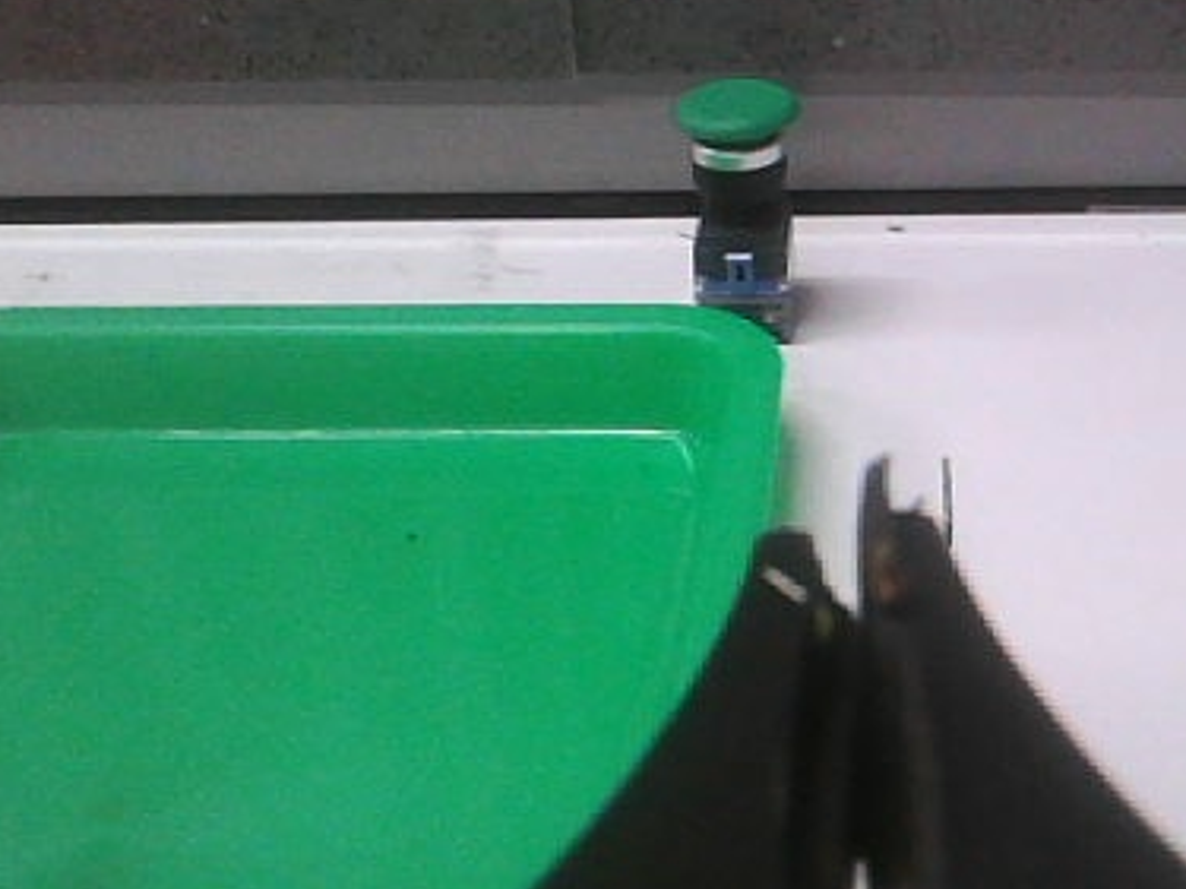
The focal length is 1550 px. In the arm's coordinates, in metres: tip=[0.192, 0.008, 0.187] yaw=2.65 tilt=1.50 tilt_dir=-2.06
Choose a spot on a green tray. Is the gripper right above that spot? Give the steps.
Green tray: at (251, 634)
Spot straight below the gripper: below the image
Error right in the image ~ -0.151 m
Error up in the image ~ 0.204 m
Image right, in the arm's axes = (cos(yaw), sin(yaw)) = (cos(2.65), sin(2.65)) = (-0.882, 0.472)
Image up, in the arm's axes = (-sin(yaw), cos(yaw)) = (-0.472, -0.882)
Move = error right * image right + error up * image up = -0.151 * (-0.882, 0.472) + 0.204 * (-0.472, -0.882) = (0.037, -0.251) m
Target = tip + move = (0.192, 0.008) + (0.037, -0.251) = (0.229, -0.243) m
Length of the move = sqrt(0.037**2 + (-0.251)**2) = 0.254 m
Lined up (within 0.02 m)? 0.254 >= 0.02, so no
